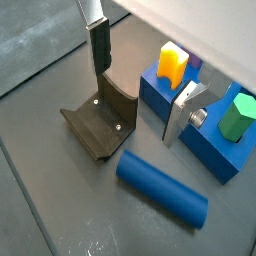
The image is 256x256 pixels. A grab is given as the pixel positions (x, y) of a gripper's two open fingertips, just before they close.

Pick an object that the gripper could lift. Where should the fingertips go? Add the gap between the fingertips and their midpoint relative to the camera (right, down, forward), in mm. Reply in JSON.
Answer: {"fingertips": [[148, 221], [169, 168]], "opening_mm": 84, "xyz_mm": [61, 86, 275]}

